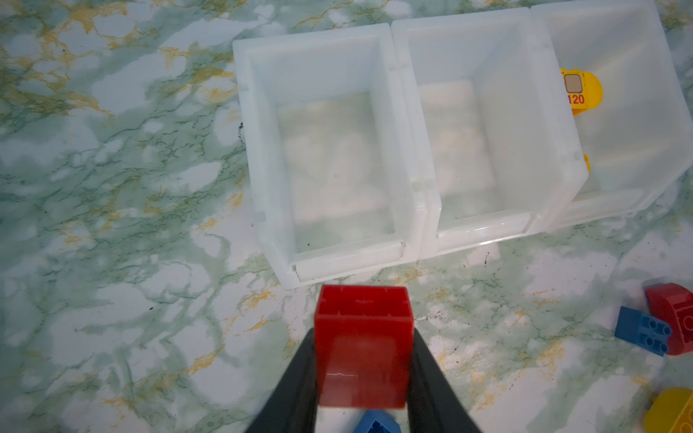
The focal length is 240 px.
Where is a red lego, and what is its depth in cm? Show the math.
Position in the image: (364, 318)
Endpoints: (315, 346), (411, 348)
Apparent size = √((411 − 315)² + (348 − 346)²) = 96 px
Physical size ≈ 3.2 cm
Distance from the camera = focal length × physical size ÷ apparent size = 240 × 3.2 ÷ 96 = 8.0 cm
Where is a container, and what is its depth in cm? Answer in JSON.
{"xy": [504, 169], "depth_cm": 25.1}
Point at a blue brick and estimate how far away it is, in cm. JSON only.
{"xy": [646, 331], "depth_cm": 24.2}
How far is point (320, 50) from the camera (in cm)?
18.8
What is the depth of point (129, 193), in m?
0.233
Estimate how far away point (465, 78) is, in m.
0.273
